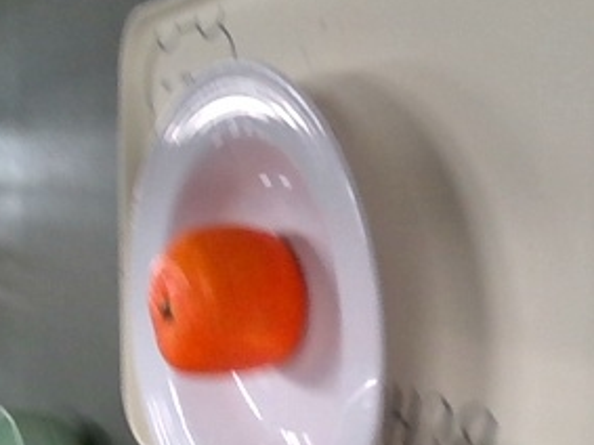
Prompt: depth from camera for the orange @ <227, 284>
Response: ~0.332 meters.

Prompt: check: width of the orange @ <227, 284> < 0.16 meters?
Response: Yes.

